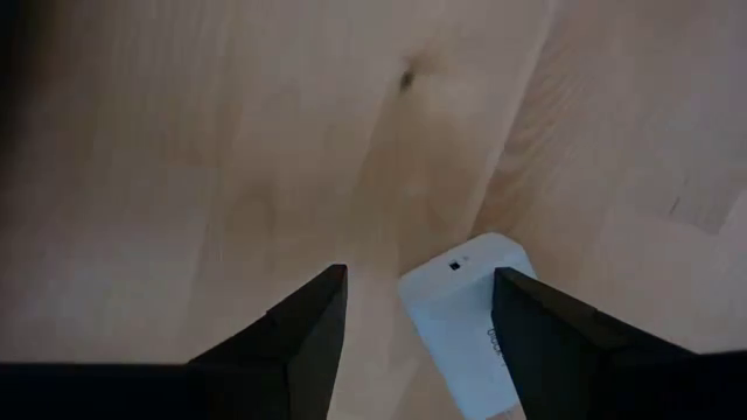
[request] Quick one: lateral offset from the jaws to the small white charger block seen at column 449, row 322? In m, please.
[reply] 0.011m right
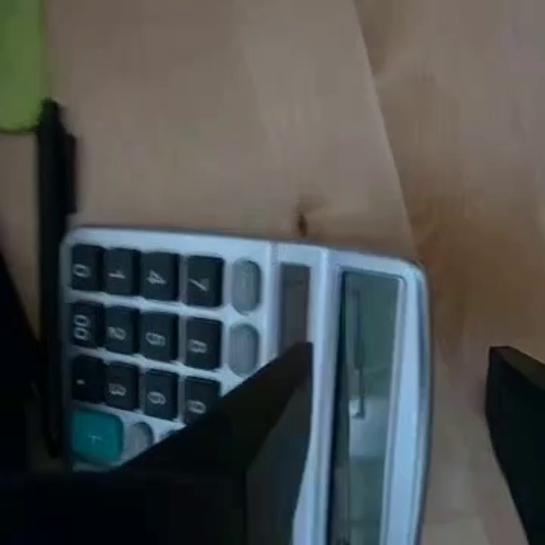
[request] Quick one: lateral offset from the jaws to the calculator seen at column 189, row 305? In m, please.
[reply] 0.065m left
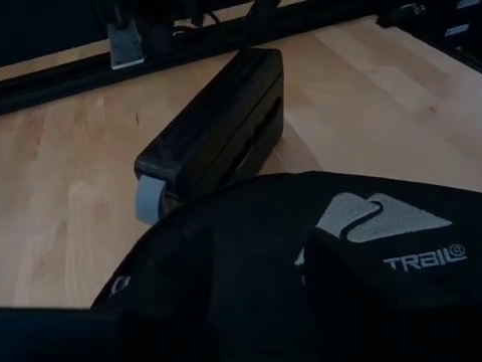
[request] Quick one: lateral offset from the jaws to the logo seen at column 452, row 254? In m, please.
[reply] 0.066m right
